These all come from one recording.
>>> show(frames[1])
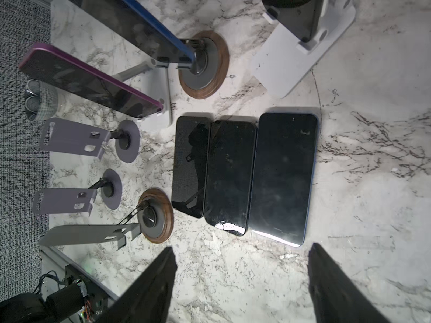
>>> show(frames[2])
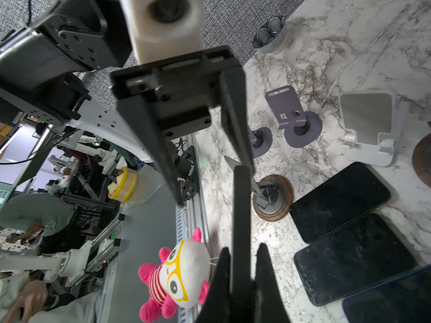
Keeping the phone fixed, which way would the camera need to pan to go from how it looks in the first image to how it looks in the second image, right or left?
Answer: left
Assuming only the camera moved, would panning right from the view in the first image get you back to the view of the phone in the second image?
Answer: no
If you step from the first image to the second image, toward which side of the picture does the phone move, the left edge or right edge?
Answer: right edge
